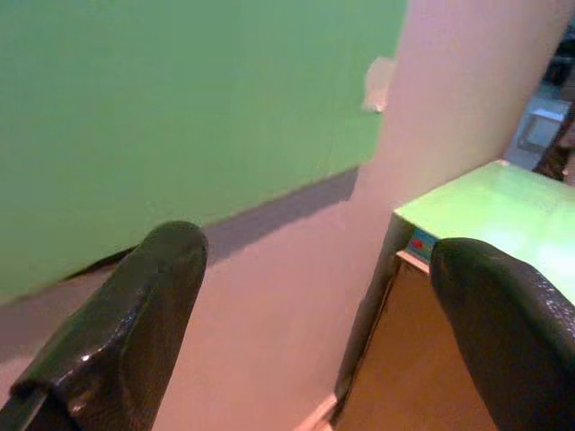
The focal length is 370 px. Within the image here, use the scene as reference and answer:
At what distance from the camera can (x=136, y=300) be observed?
2.48 inches

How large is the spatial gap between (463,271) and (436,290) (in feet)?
0.053

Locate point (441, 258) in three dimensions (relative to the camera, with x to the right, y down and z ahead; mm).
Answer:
(39, 11, 95)

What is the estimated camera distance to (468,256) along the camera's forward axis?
0.279 feet

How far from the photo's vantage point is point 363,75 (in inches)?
11.87

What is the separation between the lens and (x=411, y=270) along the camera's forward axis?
1.738 ft

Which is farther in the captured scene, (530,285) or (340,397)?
(340,397)

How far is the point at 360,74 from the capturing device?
0.977ft

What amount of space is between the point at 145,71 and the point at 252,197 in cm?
11.8

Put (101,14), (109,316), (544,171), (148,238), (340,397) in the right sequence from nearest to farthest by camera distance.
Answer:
(109,316) < (148,238) < (101,14) < (340,397) < (544,171)

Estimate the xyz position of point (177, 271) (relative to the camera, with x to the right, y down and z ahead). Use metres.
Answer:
(-0.024, 0.012, 0.077)

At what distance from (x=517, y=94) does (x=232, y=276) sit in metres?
0.781

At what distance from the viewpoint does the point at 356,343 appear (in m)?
0.763

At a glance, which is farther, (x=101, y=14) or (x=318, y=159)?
(x=318, y=159)

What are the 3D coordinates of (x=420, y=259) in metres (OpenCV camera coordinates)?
(0.185, 0.062, 0.527)

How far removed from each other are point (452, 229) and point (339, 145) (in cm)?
31.3

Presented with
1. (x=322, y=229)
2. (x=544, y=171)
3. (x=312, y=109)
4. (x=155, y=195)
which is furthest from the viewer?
(x=544, y=171)

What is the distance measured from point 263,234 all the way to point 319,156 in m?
0.090

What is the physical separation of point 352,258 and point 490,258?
0.462 metres

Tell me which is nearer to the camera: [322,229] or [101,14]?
[101,14]

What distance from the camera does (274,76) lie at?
0.227 metres

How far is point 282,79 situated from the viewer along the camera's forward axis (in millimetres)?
234

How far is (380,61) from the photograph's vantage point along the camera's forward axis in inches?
12.08
